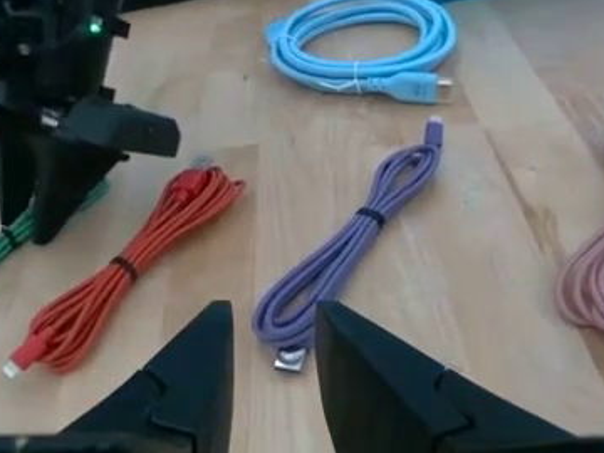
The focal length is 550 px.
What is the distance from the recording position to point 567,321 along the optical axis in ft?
0.825

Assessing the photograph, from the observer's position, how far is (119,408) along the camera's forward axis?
0.203 feet

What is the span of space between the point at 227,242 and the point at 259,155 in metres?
0.080

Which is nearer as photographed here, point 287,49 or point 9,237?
point 9,237

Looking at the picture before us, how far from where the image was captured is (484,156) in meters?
0.336

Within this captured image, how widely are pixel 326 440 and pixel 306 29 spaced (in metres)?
0.345

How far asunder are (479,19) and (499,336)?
0.990 ft

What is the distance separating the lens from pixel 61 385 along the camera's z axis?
25.2 cm

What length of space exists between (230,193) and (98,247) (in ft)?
0.289

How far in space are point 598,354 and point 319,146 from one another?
19.4 centimetres

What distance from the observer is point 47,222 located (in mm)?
313

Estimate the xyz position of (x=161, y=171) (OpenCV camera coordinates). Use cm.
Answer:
(-9.7, -3.8, 36.7)

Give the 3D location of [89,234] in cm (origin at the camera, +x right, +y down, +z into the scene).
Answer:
(-13.5, 0.5, 33.0)

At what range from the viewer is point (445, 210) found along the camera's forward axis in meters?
0.308

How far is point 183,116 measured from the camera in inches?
16.30

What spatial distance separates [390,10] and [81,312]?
35.0cm

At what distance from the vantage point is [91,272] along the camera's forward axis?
0.305 metres

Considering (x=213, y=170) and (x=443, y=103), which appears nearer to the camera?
(x=213, y=170)

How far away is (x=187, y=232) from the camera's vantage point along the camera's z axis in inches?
11.92

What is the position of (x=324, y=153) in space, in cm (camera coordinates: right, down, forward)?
(1.3, -4.7, 35.7)

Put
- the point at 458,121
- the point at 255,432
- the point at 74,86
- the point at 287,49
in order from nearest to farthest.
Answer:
1. the point at 255,432
2. the point at 74,86
3. the point at 458,121
4. the point at 287,49

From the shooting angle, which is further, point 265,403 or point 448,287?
point 448,287

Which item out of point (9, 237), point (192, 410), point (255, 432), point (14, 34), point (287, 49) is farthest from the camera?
point (287, 49)
